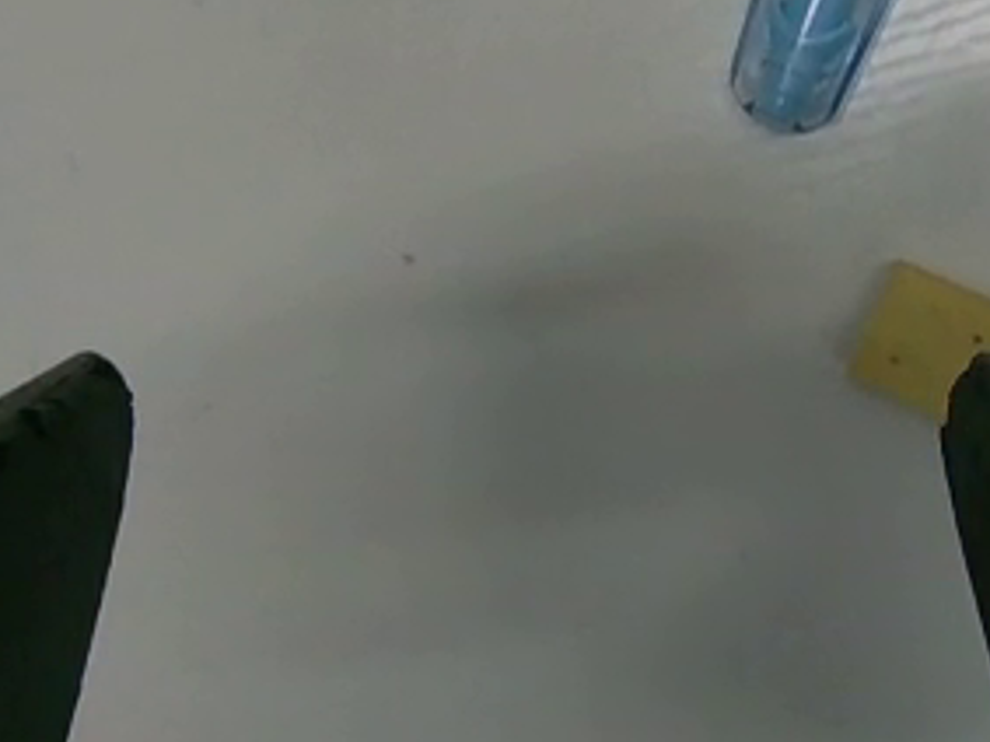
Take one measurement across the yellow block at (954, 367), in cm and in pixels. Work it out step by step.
Real size ≈ 2.1 cm
Edges: (932, 418), (984, 299)
Apparent size = √((984 - 932)² + (418 - 299)²) = 130 px
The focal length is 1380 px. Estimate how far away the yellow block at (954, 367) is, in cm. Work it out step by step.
Depth = focal length × real size / apparent size = 1380 × 2.1 / 130 = 22.3 cm
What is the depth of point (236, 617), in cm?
28.3
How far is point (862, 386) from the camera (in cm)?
24.3
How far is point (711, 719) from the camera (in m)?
0.255
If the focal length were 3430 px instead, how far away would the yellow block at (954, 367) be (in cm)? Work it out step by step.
Depth = focal length × real size / apparent size = 3430 × 2.1 / 130 = 55.4 cm
